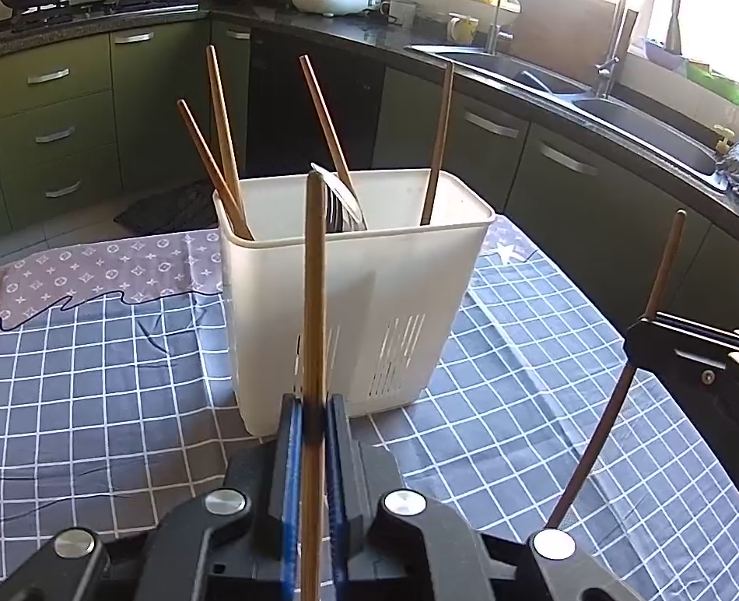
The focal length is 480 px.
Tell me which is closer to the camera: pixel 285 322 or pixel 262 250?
pixel 262 250

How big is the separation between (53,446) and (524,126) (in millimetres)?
927

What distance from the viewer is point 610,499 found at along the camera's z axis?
0.992ft

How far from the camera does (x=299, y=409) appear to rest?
0.377 ft

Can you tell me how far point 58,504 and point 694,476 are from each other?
0.485 meters

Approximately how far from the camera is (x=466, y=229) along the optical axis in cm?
24.4

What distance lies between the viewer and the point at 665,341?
158mm

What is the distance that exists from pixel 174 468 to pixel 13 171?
1590mm

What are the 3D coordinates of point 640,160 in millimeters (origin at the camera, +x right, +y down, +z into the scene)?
(490, -241, 730)

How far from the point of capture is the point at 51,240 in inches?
60.08

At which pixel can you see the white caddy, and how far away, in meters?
(362, 282), 0.240 meters

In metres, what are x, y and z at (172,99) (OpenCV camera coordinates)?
(-0.733, -0.770, 1.594)

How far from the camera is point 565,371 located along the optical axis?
15.81 inches

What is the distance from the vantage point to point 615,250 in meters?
0.836

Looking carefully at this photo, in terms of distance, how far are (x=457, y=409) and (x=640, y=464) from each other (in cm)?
16.7

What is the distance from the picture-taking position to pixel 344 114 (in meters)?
1.240

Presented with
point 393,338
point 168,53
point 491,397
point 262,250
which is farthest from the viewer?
point 168,53

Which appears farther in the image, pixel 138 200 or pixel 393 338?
pixel 138 200
